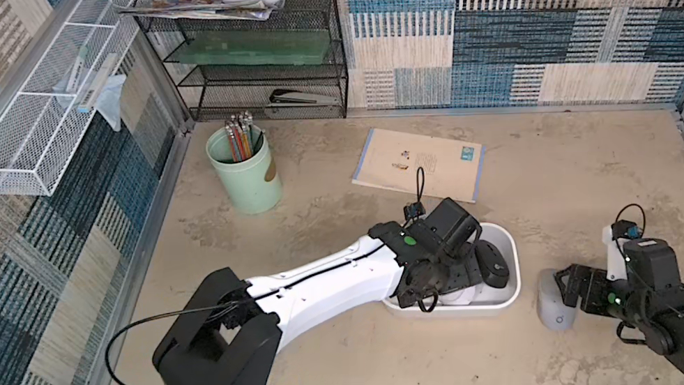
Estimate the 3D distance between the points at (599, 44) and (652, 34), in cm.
10.8
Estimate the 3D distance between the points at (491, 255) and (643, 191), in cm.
37.5
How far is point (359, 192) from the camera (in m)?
1.08
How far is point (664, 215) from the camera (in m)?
1.05
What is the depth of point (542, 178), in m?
1.12
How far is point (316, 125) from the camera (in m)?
1.21
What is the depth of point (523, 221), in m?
1.04
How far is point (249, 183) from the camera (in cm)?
100.3
